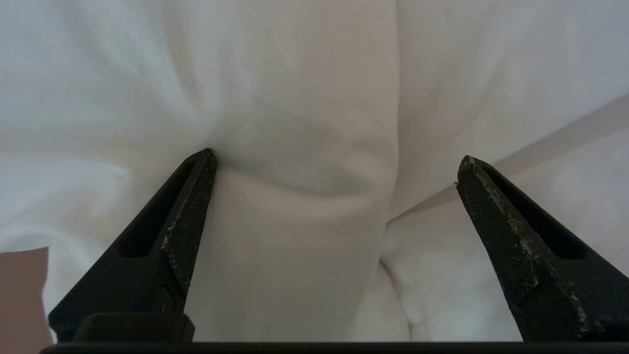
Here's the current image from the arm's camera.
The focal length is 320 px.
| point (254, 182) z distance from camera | 125 millimeters. |
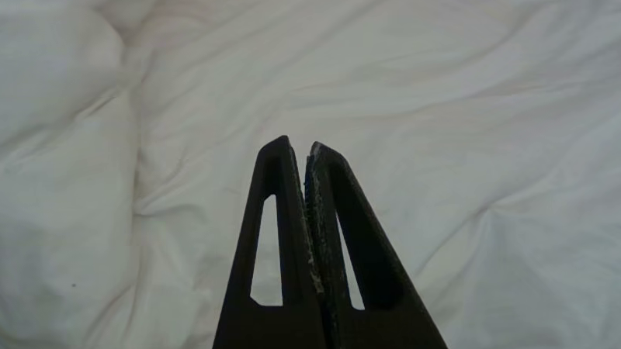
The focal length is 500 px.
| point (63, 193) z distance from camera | 314 millimeters. |
